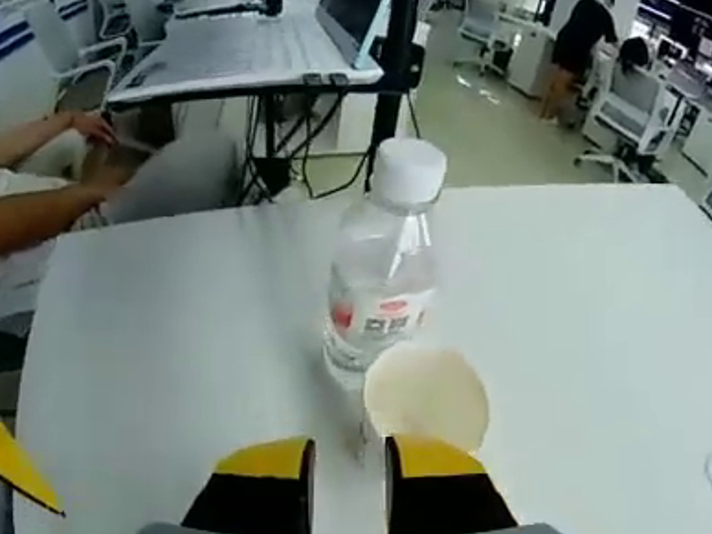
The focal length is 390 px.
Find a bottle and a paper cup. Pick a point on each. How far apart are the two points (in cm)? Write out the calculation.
Bottle: at (384, 257), depth ≈ 18.5 cm
Paper cup: at (421, 389), depth ≈ 20.4 cm
Difference across the image ≈ 7.7 cm
Depth difference = 20.4 - 18.5 = 1.9 cm
Straight-line distance = sqrt(difference across the image^2 + depth difference^2) = sqrt(7.7^2 + 1.9^2) = 7.9 cm
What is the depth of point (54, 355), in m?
0.254
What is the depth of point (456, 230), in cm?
42.1
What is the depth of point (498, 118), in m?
2.856
